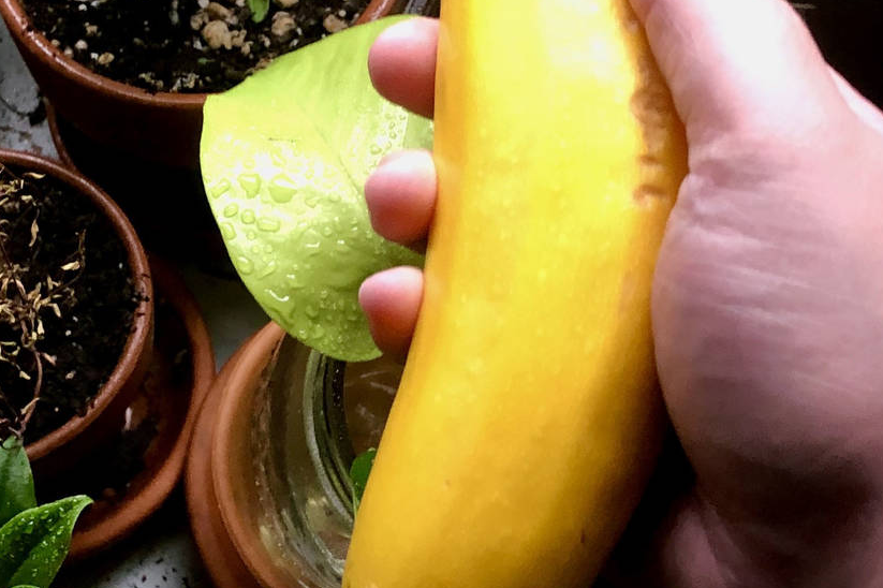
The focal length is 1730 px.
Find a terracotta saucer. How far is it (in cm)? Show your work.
Pixel: (147, 425)
Edges: (97, 555), (191, 293)
Size in pixels = sqrt((191 - 97)**2 + (555 - 293)**2) = 278 px
True size ~ 8.9 cm
Distance from the camera = focal length * true size / size in pixels = 1730 * 8.9 / 278 = 55.4 cm
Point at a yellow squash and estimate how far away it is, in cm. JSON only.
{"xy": [521, 214], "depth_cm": 34.8}
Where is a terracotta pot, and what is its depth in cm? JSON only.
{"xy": [134, 104], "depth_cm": 50.6}
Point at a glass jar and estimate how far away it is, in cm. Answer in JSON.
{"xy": [308, 471], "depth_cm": 50.4}
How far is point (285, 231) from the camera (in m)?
0.422
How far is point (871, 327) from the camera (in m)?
0.348
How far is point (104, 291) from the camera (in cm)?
50.6
